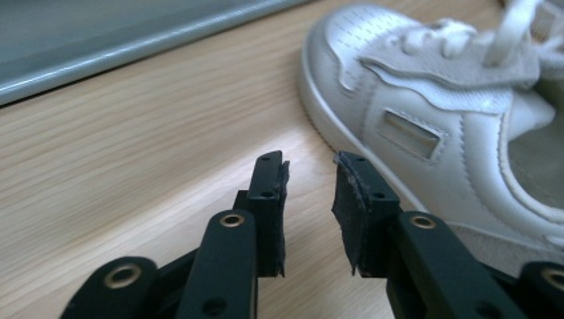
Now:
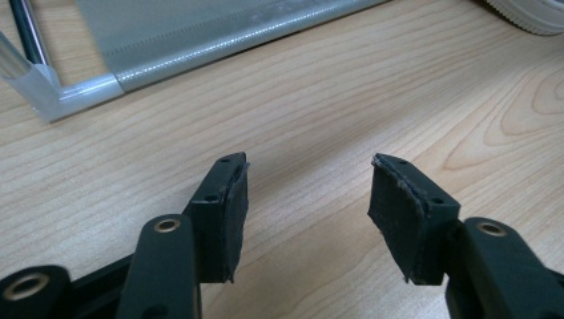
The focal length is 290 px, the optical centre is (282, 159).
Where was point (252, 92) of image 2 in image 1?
[70, 126]
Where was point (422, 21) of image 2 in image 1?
[285, 42]
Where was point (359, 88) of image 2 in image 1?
[191, 117]
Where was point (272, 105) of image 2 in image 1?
[87, 140]
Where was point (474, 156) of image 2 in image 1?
[299, 187]
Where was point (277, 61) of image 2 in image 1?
[109, 92]
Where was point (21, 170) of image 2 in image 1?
out of view
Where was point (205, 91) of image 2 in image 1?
[18, 126]
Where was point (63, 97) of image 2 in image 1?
out of view
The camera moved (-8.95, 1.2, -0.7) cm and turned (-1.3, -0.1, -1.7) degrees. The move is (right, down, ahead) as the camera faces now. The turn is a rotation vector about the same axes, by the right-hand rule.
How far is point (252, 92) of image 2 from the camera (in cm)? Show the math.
Same point in image 1: (70, 126)
Lens distortion: small
With the camera's turn undone = (70, 126) rotated by (1.3, 0.1, 1.7) degrees = (71, 113)
Shift in x = 71 - 252 = -181 px
Pixels from centre = 71 - 282 = -211 px
Depth = (focal length × move right - pixels from centre × move ahead) / shift = (290 × (-8.95) - (-211) × (-0.7)) / (-181) = (-2595.5 - 147.7) / (-181) = -2743.2 / (-181) = 15.2 cm
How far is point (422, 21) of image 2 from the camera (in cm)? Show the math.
Same point in image 1: (285, 42)
Lens distortion: small
With the camera's turn undone = (285, 42) rotated by (1.3, 0.1, 1.7) degrees = (289, 34)
Shift in x = 289 - 422 = -133 px
Pixels from centre = 289 - 282 = 7 px
Depth = (focal length × move right - pixels from centre × move ahead) / shift = (290 × (-8.95) - 7 × (-0.7)) / (-133) = (-2595.5 - (-4.9)) / (-133) = -2590.6 / (-133) = 19.5 cm
